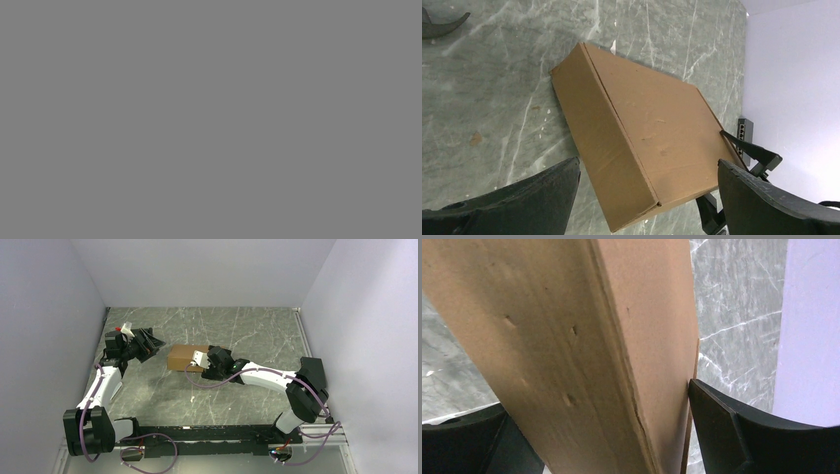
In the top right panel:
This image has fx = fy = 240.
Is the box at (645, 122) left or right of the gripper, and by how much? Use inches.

Maybe 0.3 inches to the left.

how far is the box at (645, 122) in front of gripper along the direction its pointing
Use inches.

Still 3.4 inches.

